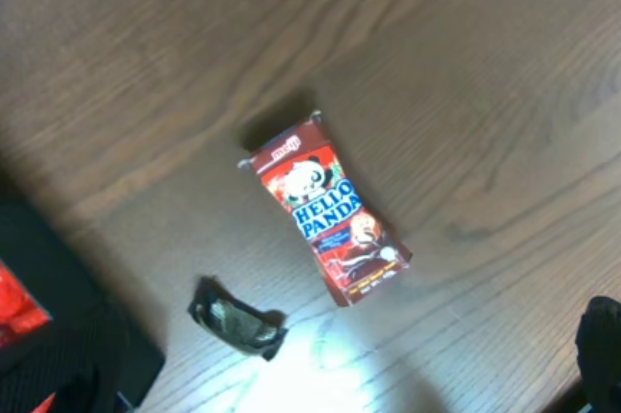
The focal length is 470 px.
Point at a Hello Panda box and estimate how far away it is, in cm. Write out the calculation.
Position in the image: (362, 255)
Edges: (280, 135), (377, 284)
Apparent size = √((377 - 280)² + (284 - 135)²) = 178 px
True size ≈ 13.9 cm
Depth = focal length · true size / apparent size = 470 · 13.9 / 178 = 36.7 cm
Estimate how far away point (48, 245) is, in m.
0.354
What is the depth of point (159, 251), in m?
0.388
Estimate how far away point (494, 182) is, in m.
0.432
